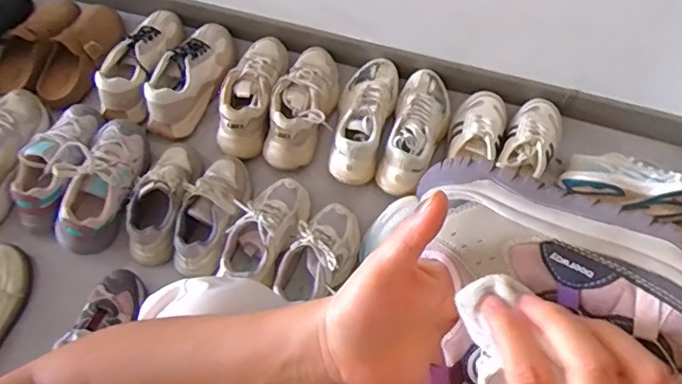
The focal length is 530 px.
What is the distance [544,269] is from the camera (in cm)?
28.5

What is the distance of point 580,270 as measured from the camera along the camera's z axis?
27.8 centimetres

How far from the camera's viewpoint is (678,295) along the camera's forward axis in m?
0.255

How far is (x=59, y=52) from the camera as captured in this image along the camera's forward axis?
993 mm

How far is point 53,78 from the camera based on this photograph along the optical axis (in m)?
1.012

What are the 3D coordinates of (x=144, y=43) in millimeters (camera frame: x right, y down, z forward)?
(-363, -274, 982)

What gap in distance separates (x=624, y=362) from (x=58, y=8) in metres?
1.162

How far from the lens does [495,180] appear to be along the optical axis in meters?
0.330

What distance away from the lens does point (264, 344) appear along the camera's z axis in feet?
1.084

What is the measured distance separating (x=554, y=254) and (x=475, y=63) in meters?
0.808

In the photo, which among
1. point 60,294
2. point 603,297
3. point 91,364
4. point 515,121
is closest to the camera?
point 603,297

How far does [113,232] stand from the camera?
874 millimetres

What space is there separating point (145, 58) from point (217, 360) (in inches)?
30.57

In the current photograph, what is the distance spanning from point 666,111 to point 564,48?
0.236 m

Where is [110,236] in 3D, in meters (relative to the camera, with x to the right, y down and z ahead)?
(-0.378, 0.074, 0.875)

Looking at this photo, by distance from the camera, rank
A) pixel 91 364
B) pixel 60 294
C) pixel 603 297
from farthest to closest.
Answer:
pixel 60 294 → pixel 91 364 → pixel 603 297

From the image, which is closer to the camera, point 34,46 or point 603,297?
point 603,297

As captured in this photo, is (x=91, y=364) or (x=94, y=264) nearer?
(x=91, y=364)

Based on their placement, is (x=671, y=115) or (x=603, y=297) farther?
(x=671, y=115)

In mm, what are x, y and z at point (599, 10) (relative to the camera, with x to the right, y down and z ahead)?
(428, -300, 879)

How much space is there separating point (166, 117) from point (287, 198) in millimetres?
270

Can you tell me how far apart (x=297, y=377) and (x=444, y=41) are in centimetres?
82.6

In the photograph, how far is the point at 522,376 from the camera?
236 millimetres
